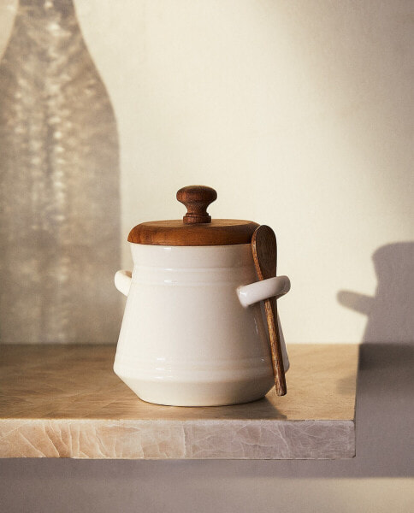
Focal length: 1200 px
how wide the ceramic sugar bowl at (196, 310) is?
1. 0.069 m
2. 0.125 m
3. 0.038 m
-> 2
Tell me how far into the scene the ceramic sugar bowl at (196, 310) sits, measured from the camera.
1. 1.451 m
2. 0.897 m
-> 2
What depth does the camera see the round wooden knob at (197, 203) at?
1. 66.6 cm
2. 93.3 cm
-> 2
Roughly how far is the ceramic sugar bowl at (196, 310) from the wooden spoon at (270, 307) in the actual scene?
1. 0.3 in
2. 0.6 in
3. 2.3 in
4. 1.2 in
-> 3
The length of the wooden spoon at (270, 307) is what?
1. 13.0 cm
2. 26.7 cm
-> 1
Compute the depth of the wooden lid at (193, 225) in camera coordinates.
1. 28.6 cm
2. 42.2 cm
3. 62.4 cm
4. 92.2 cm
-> 4
